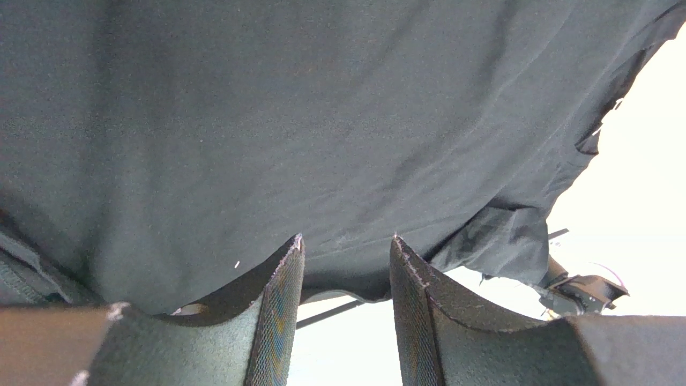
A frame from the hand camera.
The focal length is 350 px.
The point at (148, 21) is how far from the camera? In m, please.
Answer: 0.162m.
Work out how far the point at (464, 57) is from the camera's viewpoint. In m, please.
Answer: 0.264m.
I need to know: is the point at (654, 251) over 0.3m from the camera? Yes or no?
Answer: Yes.
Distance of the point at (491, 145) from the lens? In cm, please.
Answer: 35.7cm.
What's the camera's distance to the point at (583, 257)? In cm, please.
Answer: 77.3cm.
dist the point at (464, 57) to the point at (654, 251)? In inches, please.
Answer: 28.0in.
